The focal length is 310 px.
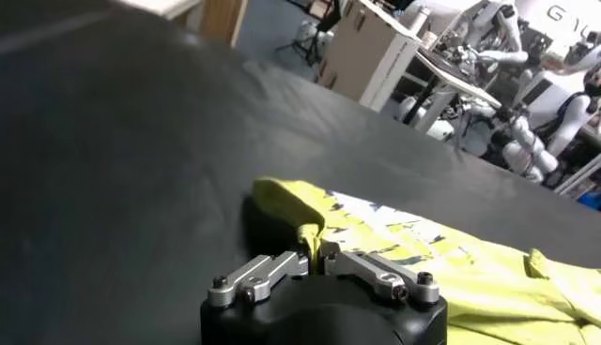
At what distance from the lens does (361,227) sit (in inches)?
11.15

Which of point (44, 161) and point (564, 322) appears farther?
point (564, 322)

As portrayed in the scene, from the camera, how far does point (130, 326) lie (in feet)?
0.557

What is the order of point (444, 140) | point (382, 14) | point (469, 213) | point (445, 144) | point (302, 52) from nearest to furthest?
point (469, 213) < point (445, 144) < point (382, 14) < point (444, 140) < point (302, 52)

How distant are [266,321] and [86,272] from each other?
0.389 ft

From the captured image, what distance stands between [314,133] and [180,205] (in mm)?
238

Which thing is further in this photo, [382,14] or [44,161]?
[382,14]

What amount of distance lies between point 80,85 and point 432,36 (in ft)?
6.092

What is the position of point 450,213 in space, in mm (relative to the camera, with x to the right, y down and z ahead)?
(213, 57, 438)

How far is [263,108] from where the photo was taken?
43.1 cm

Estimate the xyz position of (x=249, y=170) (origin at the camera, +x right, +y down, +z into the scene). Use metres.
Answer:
(-0.053, -0.004, 0.319)

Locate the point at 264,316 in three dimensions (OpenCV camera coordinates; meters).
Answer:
(-0.017, 0.066, 0.143)

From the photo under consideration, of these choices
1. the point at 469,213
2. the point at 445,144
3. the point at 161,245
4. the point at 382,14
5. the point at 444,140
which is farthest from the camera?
the point at 444,140

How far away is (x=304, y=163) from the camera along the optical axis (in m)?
0.373

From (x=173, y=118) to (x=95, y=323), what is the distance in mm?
217

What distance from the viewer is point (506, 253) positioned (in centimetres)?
35.4

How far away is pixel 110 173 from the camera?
241 millimetres

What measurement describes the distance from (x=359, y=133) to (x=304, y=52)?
3370 millimetres

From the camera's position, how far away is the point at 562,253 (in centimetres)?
49.8

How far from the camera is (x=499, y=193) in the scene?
0.574 m

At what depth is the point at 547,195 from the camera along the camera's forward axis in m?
0.692

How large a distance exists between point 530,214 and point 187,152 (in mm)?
606
